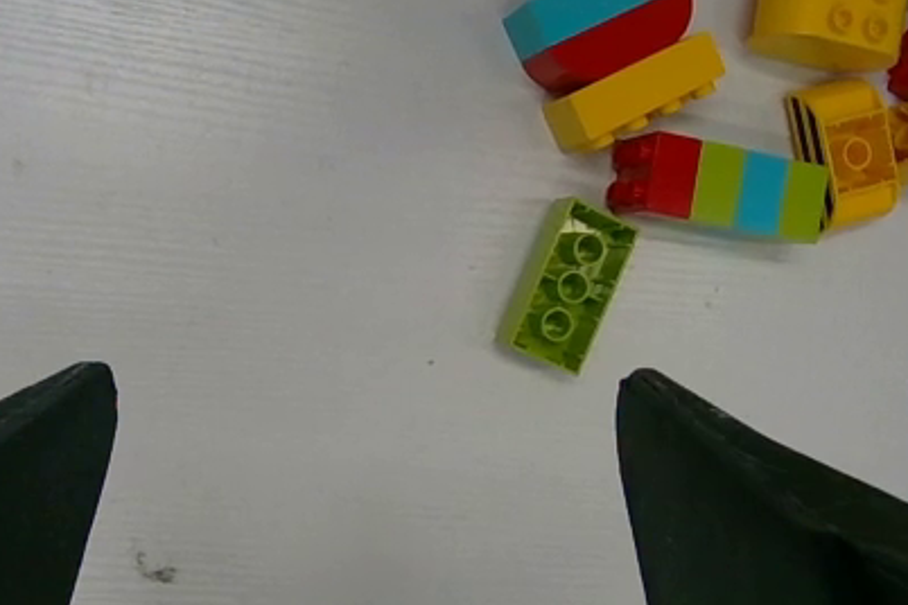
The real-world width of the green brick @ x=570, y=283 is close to 35 millimeters.
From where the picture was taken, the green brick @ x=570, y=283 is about 351 millimeters away.
